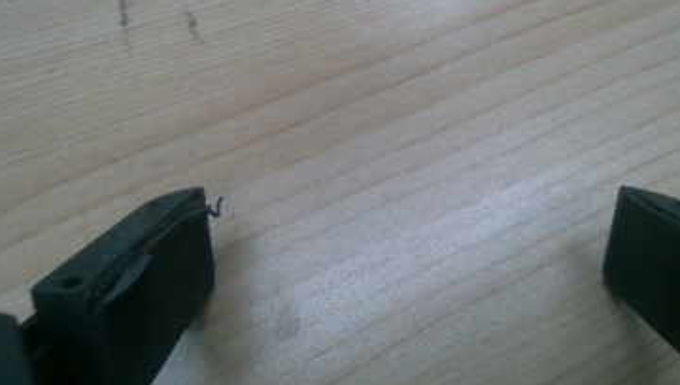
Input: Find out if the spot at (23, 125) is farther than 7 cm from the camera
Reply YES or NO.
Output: YES
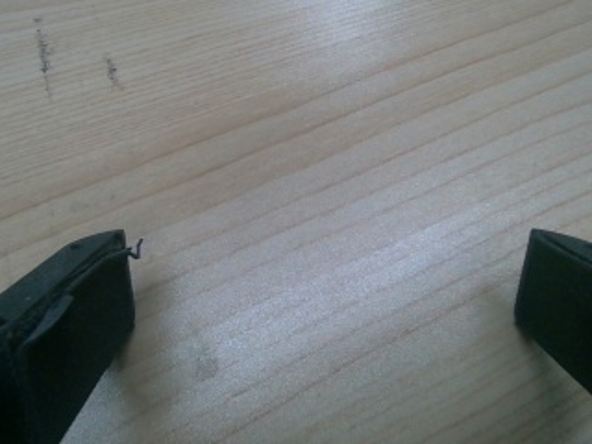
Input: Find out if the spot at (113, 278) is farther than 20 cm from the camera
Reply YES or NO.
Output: NO
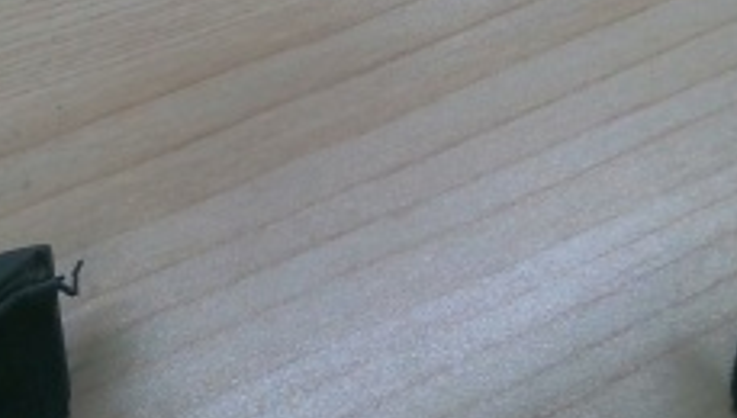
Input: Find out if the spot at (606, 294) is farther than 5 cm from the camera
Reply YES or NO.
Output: YES
